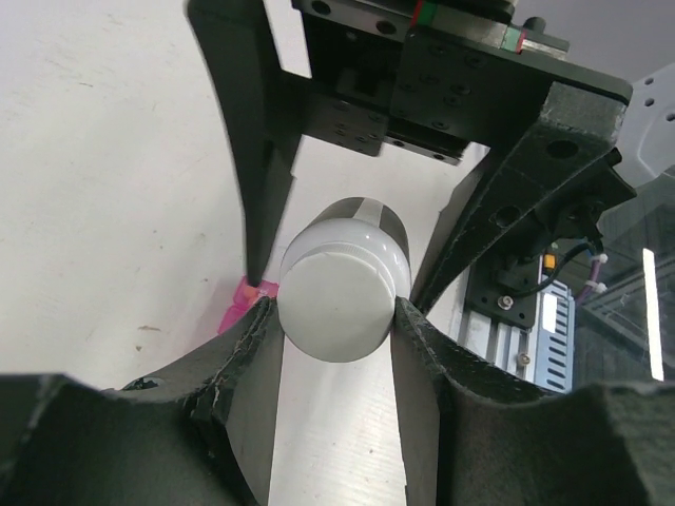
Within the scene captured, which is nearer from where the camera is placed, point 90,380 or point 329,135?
point 329,135

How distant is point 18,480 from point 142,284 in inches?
12.71

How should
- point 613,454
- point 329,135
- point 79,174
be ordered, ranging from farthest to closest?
1. point 79,174
2. point 329,135
3. point 613,454

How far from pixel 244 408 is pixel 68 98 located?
1.403 feet

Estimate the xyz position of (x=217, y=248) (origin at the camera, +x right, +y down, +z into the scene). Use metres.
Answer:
(-0.104, -0.008, 0.358)

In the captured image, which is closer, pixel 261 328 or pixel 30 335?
pixel 261 328

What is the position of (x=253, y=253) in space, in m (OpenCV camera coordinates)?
(-0.037, -0.002, 0.183)

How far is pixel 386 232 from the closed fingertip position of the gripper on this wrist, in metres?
0.035

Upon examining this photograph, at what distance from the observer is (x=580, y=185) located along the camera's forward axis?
1.013 feet

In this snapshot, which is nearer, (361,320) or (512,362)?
(361,320)

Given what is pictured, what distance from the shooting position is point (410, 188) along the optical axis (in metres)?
0.439

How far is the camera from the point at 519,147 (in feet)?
0.381

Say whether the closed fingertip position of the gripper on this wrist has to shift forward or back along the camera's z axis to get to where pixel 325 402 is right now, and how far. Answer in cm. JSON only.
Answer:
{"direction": "forward", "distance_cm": 17.0}

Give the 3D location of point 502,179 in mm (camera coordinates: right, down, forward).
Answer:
(52, -24, 129)

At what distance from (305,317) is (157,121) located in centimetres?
35.0

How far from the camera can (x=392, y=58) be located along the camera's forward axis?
139mm

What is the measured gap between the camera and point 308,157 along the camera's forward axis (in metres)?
0.426

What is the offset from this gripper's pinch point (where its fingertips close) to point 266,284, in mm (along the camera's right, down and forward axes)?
(-57, 3, 179)

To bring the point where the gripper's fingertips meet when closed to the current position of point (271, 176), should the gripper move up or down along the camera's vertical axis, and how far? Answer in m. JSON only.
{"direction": "up", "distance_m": 0.049}

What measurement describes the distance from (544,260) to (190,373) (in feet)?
1.421

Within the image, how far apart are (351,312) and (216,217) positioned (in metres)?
0.268

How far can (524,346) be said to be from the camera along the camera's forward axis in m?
0.387

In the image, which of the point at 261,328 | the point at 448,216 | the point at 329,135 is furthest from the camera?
the point at 329,135

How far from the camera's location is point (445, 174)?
1.511 ft

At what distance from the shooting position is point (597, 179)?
0.992 feet

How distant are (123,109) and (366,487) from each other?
40.1 cm

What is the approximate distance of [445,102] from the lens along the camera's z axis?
13.3 centimetres
